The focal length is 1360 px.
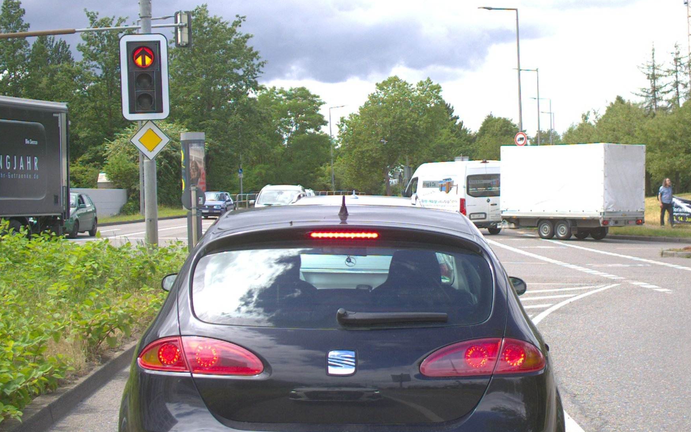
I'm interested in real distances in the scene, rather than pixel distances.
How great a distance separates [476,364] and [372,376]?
0.37m

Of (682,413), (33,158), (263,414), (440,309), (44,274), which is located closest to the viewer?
(263,414)

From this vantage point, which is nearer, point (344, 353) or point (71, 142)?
point (344, 353)

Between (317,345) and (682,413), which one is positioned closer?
(317,345)

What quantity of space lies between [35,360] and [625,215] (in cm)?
3422

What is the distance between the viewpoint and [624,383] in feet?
36.0

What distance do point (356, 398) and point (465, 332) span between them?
486mm

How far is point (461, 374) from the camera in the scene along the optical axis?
16.1 feet

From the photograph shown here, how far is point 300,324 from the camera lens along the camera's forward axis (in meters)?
5.35

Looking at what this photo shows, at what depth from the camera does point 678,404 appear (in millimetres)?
9914

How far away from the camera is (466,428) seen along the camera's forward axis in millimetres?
4813

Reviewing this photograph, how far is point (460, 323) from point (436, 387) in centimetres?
27

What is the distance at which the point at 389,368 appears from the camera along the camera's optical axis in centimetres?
495

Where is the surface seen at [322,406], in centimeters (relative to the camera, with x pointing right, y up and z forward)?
(-8, -66, 475)

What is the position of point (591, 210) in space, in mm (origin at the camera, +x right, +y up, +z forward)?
(7662, 167, 42156)

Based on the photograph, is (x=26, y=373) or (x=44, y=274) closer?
(x=26, y=373)

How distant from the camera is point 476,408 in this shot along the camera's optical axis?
4830 millimetres

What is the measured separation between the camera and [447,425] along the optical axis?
15.9 ft

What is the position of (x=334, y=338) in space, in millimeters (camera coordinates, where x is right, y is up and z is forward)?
(-43, -448, 4985)

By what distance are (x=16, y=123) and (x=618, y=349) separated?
17292 mm

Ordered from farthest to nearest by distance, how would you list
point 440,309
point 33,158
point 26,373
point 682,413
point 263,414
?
point 33,158 → point 682,413 → point 26,373 → point 440,309 → point 263,414

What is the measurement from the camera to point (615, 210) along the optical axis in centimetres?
4156

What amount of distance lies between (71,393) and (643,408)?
402cm
